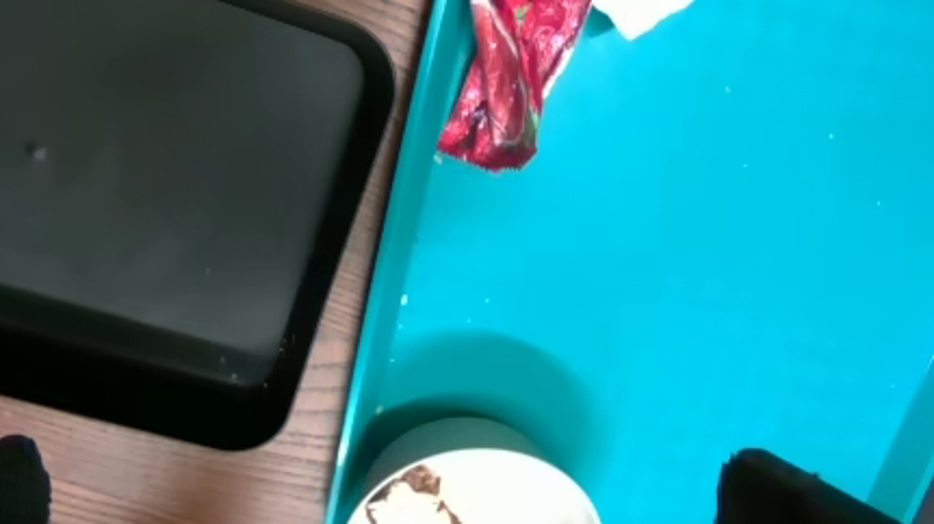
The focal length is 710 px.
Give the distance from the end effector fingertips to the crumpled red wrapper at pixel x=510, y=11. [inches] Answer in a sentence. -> From the end effector fingertips to the crumpled red wrapper at pixel x=510, y=11 it is 8.5 in.
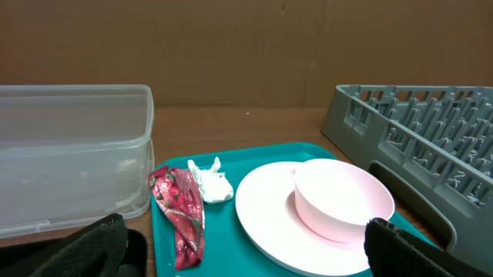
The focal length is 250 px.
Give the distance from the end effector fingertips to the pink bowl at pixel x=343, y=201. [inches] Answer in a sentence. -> From the end effector fingertips to the pink bowl at pixel x=343, y=201 it is 11.9 in.
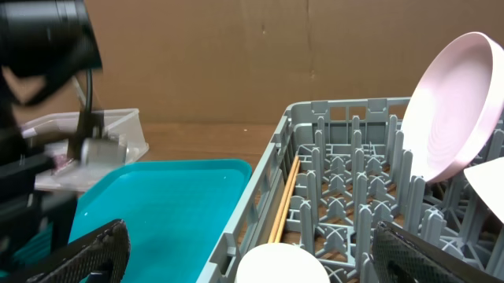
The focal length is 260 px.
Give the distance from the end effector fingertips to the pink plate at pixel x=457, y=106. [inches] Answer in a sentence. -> From the end effector fingertips to the pink plate at pixel x=457, y=106 it is 13.0 in.
